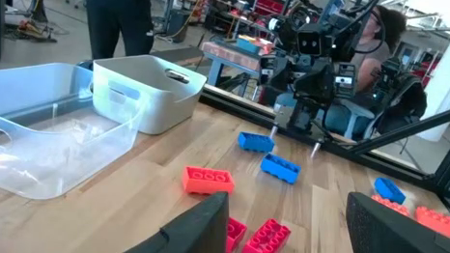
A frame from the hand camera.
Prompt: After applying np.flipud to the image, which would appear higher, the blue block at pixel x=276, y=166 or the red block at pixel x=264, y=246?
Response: the red block

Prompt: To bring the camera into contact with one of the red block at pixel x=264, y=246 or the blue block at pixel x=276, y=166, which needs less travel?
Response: the red block

